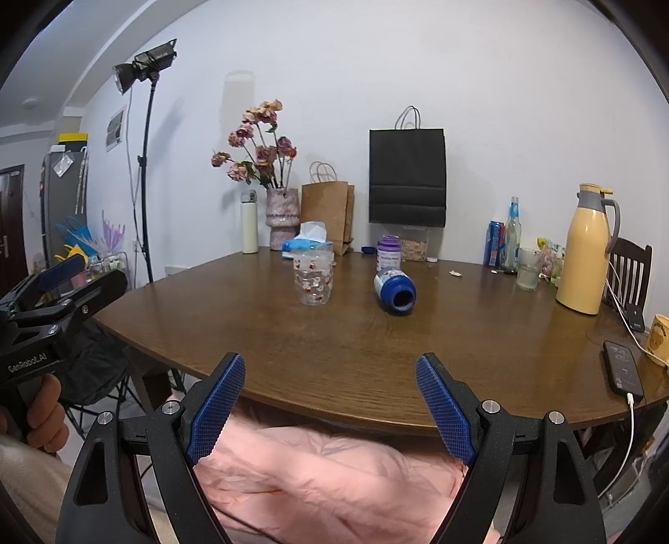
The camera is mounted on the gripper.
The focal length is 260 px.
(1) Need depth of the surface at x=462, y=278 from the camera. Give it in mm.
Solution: 640
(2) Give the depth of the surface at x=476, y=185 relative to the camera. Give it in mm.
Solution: 770
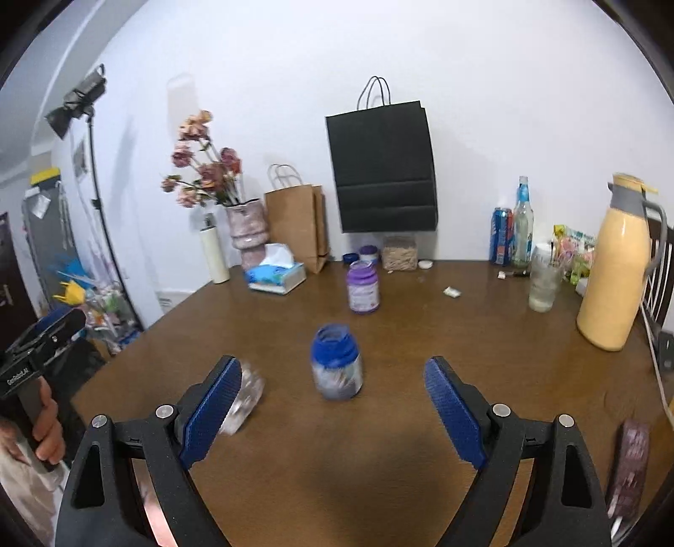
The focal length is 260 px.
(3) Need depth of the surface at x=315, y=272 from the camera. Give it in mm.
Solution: 764
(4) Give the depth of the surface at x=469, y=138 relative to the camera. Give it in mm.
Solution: 564
